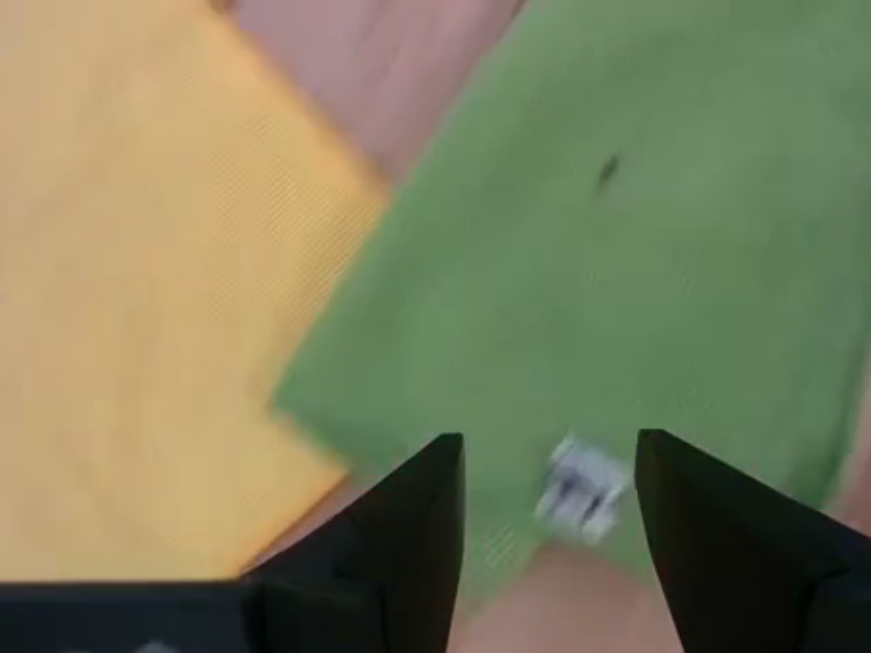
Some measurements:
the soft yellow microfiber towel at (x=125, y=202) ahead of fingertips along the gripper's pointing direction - 0.131m.
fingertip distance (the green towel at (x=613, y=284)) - 0.105m.
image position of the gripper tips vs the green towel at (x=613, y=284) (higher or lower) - Lower.
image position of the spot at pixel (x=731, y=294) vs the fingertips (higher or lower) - Higher.
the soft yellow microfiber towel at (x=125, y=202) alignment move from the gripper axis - 0.143m to the left; 0.030m up.
